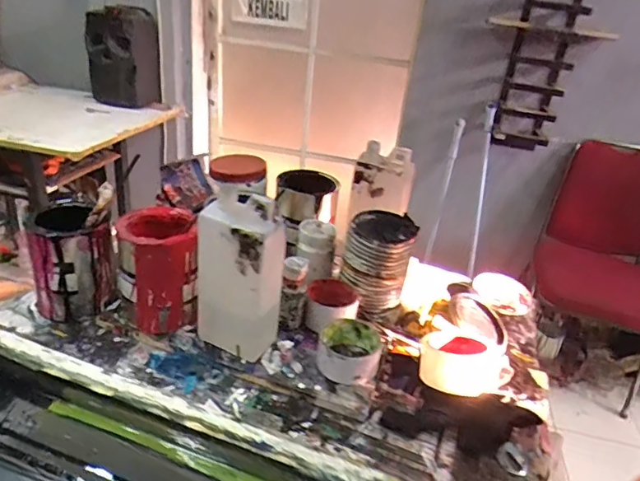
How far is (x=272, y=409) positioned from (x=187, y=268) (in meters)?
0.216

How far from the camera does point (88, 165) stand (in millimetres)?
1767

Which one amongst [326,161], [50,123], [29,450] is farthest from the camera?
[326,161]

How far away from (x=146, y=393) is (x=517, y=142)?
70.39 inches

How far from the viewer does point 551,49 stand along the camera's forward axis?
1.672m

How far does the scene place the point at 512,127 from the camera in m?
1.866

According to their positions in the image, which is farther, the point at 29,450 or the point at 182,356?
the point at 182,356

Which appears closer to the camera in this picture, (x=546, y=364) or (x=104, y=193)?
(x=104, y=193)

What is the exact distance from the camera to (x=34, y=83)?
2006 millimetres

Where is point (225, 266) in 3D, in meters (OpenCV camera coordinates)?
(-0.116, 0.032, 0.601)

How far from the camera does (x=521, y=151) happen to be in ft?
6.547

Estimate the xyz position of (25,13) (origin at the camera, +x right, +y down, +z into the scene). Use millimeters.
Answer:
(-1154, -887, 1914)

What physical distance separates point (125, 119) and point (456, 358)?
160.3 centimetres

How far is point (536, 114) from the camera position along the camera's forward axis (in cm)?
186.2

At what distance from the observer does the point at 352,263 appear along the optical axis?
74.1 cm

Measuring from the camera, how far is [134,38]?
6.015 feet

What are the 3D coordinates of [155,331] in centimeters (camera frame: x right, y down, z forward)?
(-22.7, 12.5, 67.2)

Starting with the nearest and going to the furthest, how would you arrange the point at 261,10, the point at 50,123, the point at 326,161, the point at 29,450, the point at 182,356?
the point at 29,450, the point at 182,356, the point at 50,123, the point at 261,10, the point at 326,161

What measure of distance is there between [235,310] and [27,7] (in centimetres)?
190.5

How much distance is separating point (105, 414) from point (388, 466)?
12.86 inches

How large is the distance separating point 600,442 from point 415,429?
4.696 ft

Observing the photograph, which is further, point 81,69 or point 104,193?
point 81,69

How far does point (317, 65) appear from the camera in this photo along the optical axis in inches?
87.88
